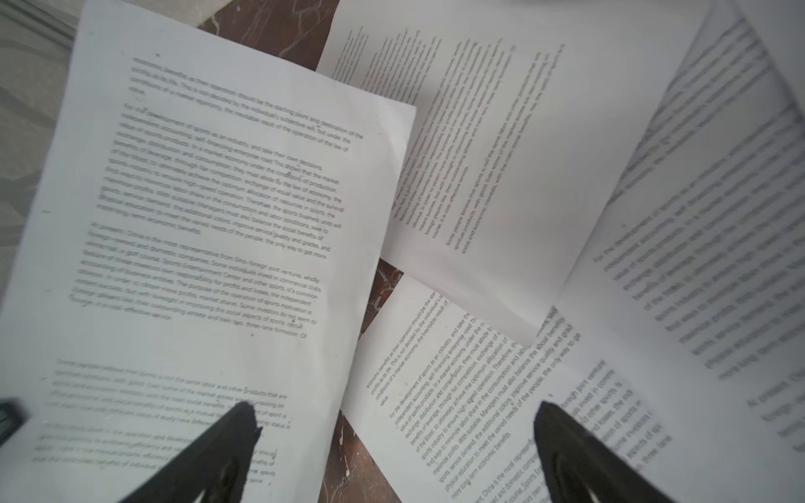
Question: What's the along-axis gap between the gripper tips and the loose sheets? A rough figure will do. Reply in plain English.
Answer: Only counting the approach direction, the loose sheets is forward of the fingertip plane by 0.14 m.

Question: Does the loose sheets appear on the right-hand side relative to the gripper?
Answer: yes

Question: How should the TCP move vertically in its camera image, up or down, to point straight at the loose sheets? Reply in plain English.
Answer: To aim directly at the loose sheets, the end effector must shift, in its own camera frame, up.

